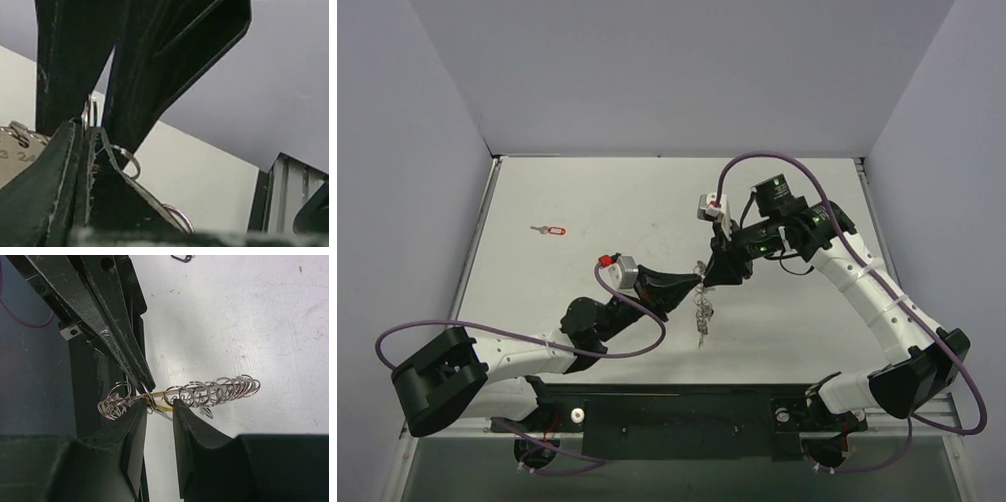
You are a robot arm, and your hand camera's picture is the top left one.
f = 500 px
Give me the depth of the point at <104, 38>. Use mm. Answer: 172 mm.
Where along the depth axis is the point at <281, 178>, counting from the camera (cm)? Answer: 72.8 cm.
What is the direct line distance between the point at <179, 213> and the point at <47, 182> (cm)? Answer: 48.8 cm.
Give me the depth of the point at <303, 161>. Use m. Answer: 0.762 m.
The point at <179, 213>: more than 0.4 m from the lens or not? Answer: Yes.
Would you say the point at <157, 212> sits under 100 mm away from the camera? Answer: Yes.
